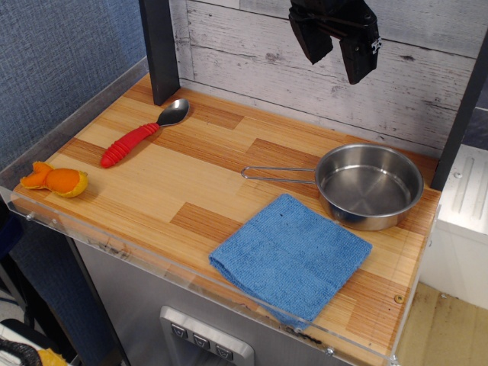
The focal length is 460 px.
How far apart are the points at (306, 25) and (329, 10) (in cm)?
4.7
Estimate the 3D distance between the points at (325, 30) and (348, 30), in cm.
2.6
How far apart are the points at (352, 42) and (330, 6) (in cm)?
3.3
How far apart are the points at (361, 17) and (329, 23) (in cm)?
4.5
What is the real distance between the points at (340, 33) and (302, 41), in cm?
5.1
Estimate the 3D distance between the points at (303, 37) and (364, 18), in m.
0.078
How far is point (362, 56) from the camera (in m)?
0.377
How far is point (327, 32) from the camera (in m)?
0.398
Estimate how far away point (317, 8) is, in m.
0.370
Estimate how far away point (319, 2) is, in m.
0.362
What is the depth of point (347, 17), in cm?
35.9
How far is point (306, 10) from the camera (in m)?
0.386
